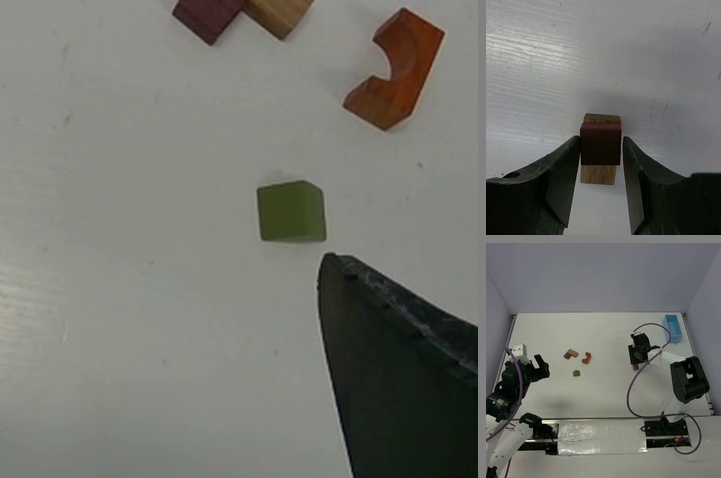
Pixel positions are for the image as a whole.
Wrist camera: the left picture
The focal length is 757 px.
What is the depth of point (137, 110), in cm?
40.8
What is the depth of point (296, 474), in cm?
37.7
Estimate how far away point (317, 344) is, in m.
0.397
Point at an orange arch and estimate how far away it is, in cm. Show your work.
Position in the image: (396, 68)
Edges: (370, 122), (419, 18)
Span in pixels = sqrt((419 - 370)^2 + (122 - 18)^2) = 115 px
Actual span: about 6.5 cm
Distance = focal length * actual span / span in pixels = 757 * 6.5 / 115 = 42.8 cm
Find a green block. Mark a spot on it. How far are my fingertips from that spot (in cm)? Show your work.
Where the fingertips would meet: at (109, 266), depth: about 14.9 cm
Green block: at (288, 214), depth: about 40.0 cm
Forward = object depth - fingertip depth = 40.0 - 14.9 = 25.1 cm
Right of the fingertips: about 8.5 cm
Down from the fingertips: about 0.0 cm
Total distance = sqrt(forward^2 + right^2 + down^2) = sqrt(25.1^2 + 8.5^2 + 0.0^2) = 26.5 cm
